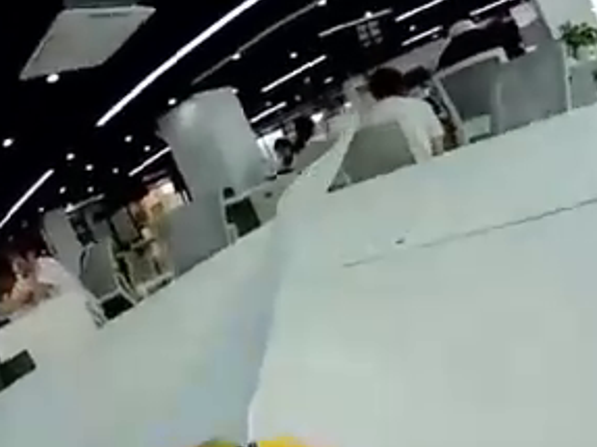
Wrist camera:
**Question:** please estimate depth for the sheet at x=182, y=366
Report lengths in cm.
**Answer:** 35.3 cm.

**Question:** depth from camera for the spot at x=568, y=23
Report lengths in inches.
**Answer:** 106.1 in.

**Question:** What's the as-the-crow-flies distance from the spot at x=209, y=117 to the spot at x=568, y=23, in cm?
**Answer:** 536.3 cm.

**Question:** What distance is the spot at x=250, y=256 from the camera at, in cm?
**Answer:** 74.8 cm.

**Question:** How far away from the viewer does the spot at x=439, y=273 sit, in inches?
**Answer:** 12.5 in.

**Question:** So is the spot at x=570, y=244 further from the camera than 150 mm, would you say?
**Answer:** Yes.

